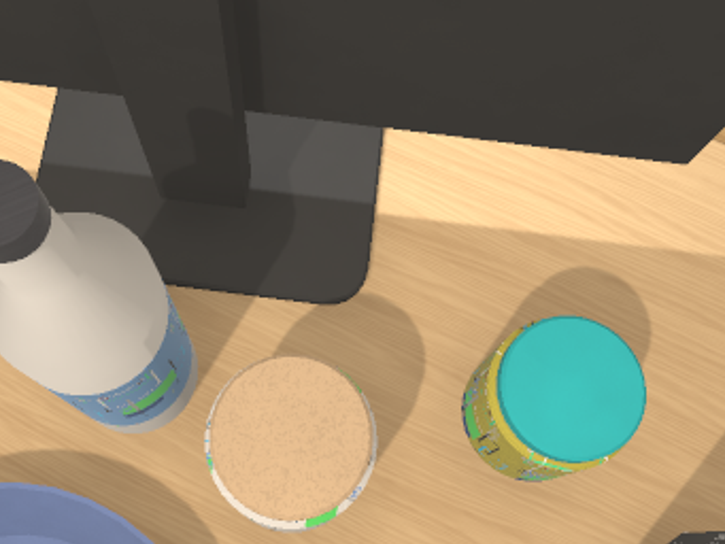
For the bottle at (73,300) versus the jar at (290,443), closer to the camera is the bottle.
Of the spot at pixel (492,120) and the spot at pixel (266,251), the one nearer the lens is the spot at pixel (492,120).
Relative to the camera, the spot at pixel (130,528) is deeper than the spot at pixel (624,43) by 92 mm.
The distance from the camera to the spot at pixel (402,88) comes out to 487 mm.
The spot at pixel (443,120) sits 517 mm from the camera.
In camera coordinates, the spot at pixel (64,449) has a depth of 570 mm.
